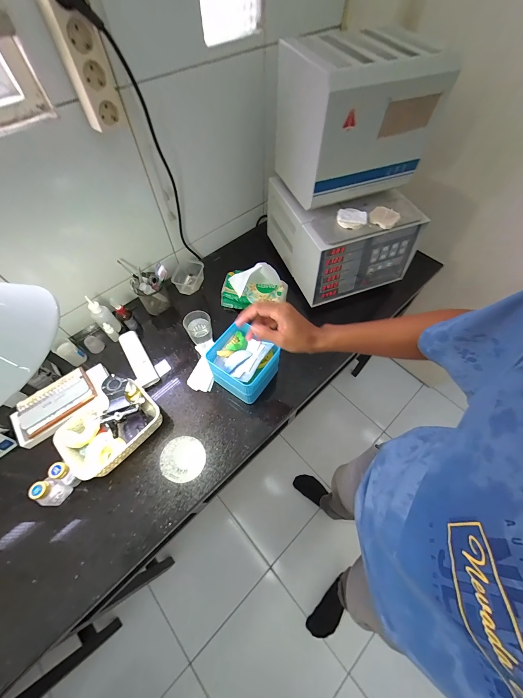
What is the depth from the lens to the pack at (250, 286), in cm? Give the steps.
Edges: (220, 298), (287, 284)
Real size across the view ≈ 19.8 cm
Size in pixels = sqrt((287 - 220)^2 + (298 - 284)^2) = 68 px
Focal length ≈ 270 px
Depth = focal length * real size / size in pixels = 270 * 19.8 / 68 = 78.6 cm
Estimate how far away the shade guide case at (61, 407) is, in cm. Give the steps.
Edges: (14, 432), (108, 373)
Real size across the view ≈ 26.1 cm
Size in pixels = sqrt((108 - 14)^2 + (432 - 373)^2) = 111 px
Depth = focal length * real size / size in pixels = 270 * 26.1 / 111 = 63.5 cm
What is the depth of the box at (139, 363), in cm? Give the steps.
Edges: (123, 333), (151, 386)
Real size across the view ≈ 16.0 cm
Size in pixels = sqrt((151 - 123)^2 + (386 - 333)^2) = 60 px
Depth = focal length * real size / size in pixels = 270 * 16.0 / 60 = 72.0 cm
